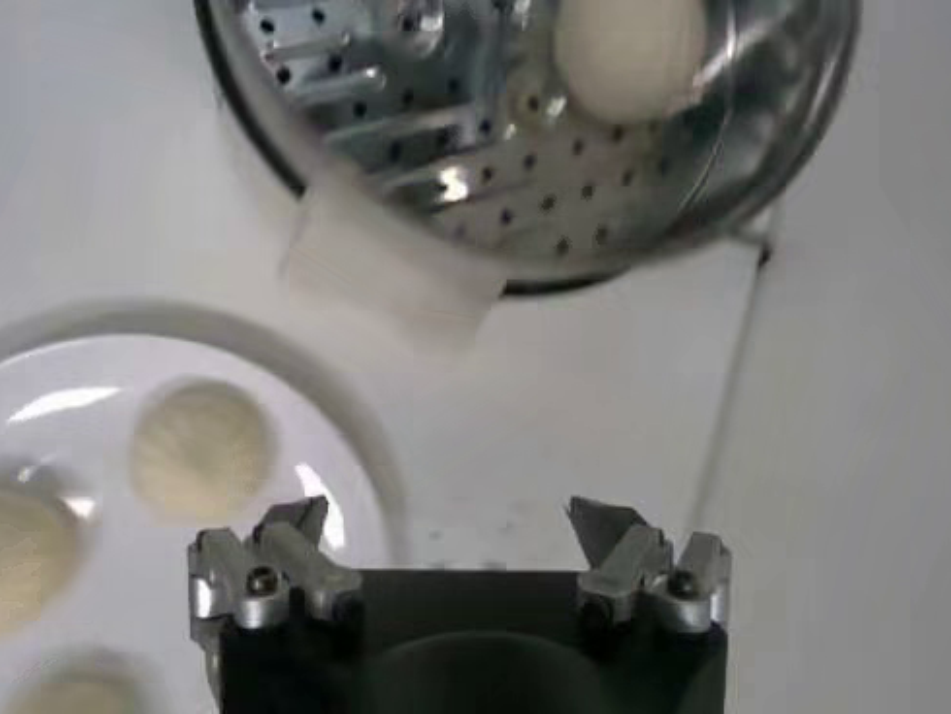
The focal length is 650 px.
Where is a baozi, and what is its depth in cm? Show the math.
Pixel: (627, 57)
Opposite edges: (556, 62), (699, 62)
Span in pixels = 699 - 556 = 143 px
Actual span ≈ 6.9 cm
Distance from the camera = focal length · actual span / span in pixels = 650 · 6.9 / 143 = 31.4 cm
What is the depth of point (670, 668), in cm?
13.4
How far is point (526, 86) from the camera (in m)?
0.324
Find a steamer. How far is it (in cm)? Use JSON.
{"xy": [433, 136], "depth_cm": 31.0}
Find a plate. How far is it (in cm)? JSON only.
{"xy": [47, 371], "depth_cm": 36.9}
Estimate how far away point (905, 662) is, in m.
0.550
